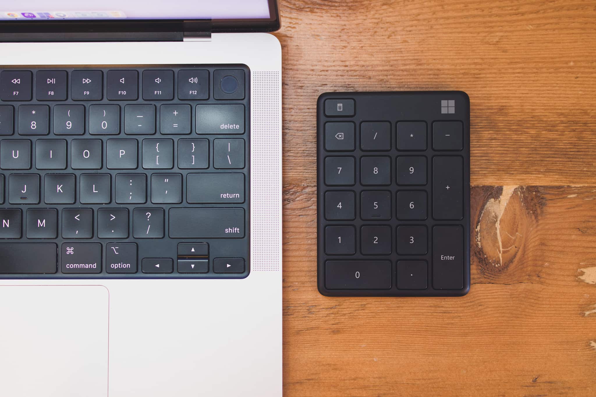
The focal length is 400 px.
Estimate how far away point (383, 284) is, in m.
0.217
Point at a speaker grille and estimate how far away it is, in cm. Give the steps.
Pixel: (266, 171)
Edges: (266, 71), (266, 270)
Span in the image = 270 − 71 = 199 px
Actual span ≈ 10.7 cm
Depth = focal length × actual span / span in the image = 400 × 10.7 / 199 = 21.5 cm
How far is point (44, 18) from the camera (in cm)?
21.6
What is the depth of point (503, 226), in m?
0.227
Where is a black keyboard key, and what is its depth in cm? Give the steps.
Pixel: (207, 223)
Edges: (169, 223), (244, 223)
Span in the image = 244 − 169 = 75 px
Actual span ≈ 4.0 cm
Depth = focal length × actual span / span in the image = 400 × 4.0 / 75 = 21.3 cm
